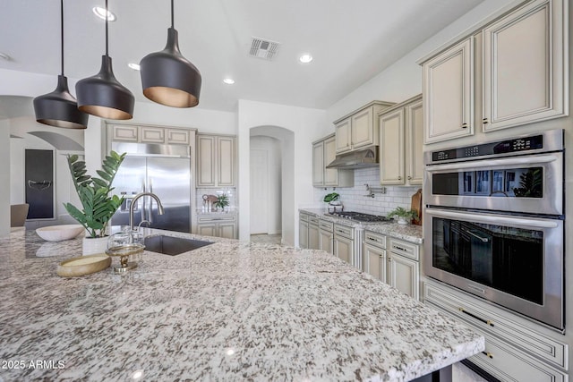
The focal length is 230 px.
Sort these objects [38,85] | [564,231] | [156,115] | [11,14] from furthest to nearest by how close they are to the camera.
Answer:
[156,115]
[38,85]
[11,14]
[564,231]

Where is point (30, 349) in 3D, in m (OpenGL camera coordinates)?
(-0.65, -0.40, -0.59)

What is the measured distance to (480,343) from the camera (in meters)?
0.63

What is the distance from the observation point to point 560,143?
1.18 m

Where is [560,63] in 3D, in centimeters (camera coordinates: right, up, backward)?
(138, 64, -117)

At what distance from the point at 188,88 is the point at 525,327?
2.30 m

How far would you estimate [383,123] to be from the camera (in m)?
2.77

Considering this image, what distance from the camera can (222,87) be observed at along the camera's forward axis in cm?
366

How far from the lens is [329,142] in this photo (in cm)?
402

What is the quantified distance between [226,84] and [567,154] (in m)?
3.65

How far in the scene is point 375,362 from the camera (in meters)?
0.54

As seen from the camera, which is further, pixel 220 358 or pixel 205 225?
pixel 205 225

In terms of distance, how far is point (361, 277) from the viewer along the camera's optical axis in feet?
3.45

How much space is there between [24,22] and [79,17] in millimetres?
576

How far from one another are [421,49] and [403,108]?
0.75 metres

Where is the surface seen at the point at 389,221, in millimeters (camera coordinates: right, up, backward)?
(1251, -368, -2805)

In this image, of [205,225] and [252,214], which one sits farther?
[252,214]

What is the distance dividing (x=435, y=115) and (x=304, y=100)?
275cm

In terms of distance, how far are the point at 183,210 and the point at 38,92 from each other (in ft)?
8.18

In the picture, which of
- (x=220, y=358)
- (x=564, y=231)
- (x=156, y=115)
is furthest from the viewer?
(x=156, y=115)

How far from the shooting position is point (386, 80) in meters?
3.13

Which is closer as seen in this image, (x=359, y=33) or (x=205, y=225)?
(x=359, y=33)

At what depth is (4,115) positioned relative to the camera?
3.15 meters
